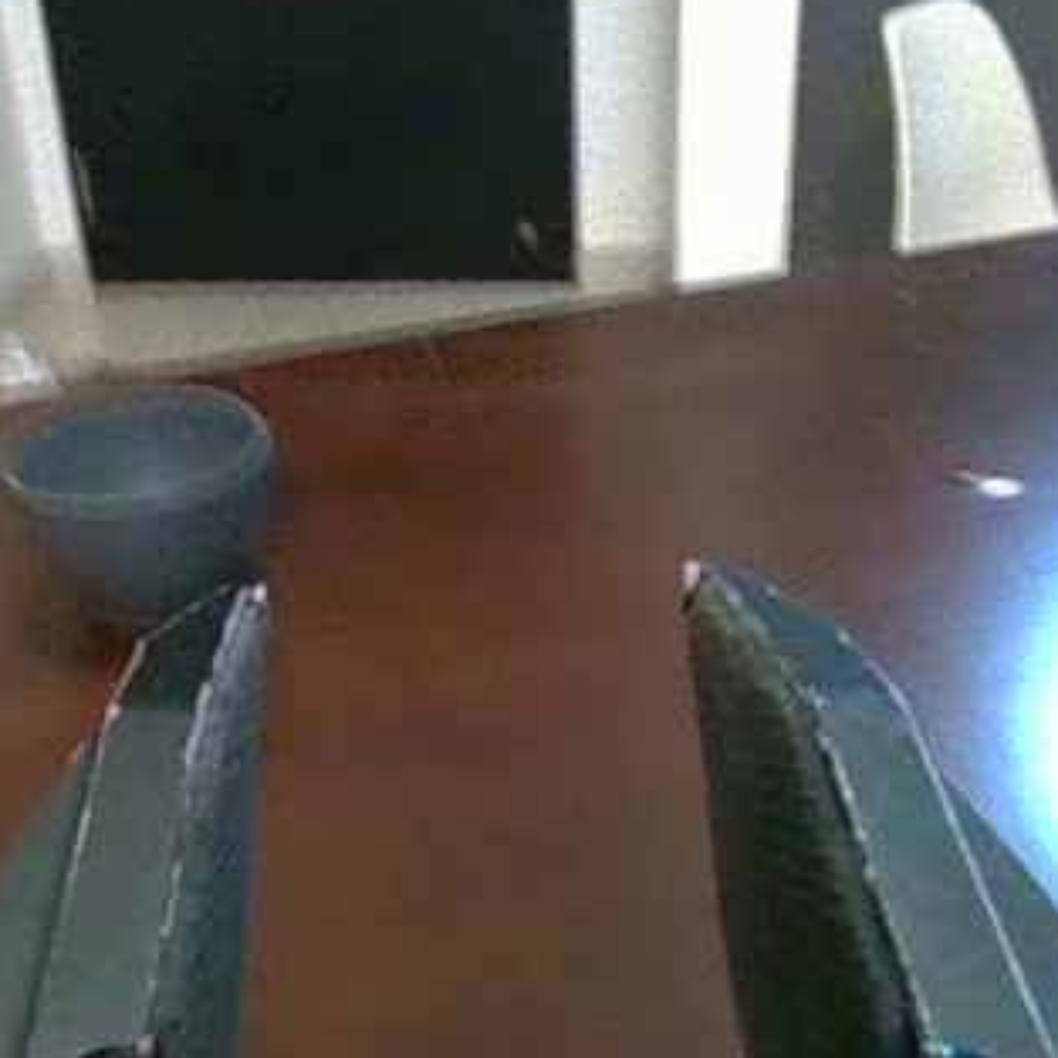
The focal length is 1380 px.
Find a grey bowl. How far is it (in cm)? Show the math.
Pixel: (126, 532)
Endpoints: (48, 547), (265, 429)
Span in pixels = √((265 − 48)² + (547 − 429)²) = 247 px
Actual span ≈ 8.1 cm
Depth = focal length × actual span / span in pixels = 1380 × 8.1 / 247 = 45.3 cm
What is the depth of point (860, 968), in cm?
7.1
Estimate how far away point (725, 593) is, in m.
0.100
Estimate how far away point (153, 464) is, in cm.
49.9
